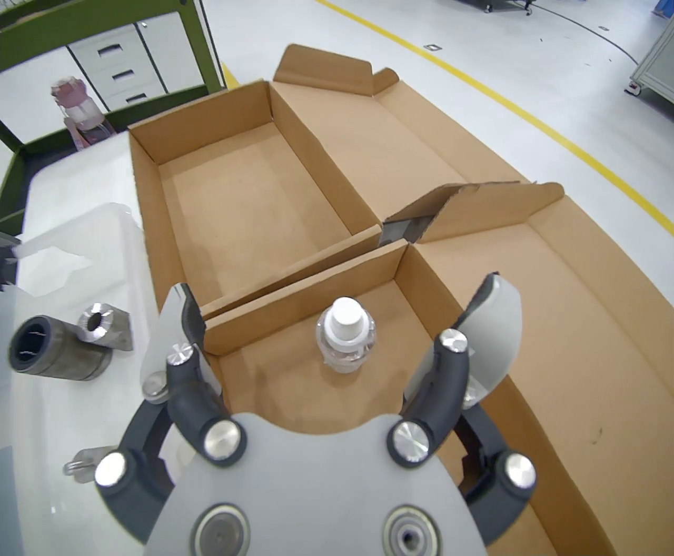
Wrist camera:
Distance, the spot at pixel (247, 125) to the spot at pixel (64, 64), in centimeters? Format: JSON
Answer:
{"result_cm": 277.5}
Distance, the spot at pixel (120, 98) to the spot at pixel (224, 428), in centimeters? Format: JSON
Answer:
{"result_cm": 209.2}
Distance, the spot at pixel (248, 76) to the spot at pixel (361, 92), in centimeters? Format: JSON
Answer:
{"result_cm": 164.7}
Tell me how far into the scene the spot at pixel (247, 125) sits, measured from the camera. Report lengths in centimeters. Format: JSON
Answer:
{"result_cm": 40.5}
